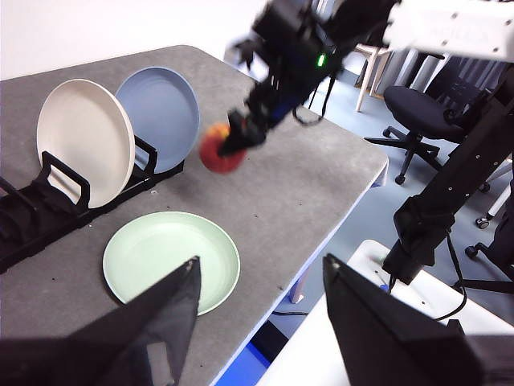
1. Robot, how far forward along the approach axis is the apple from your fingertips (metres)?
0.436
2. Relative to the gripper, how far over to the left or right is the apple (metres)?
left: 0.076
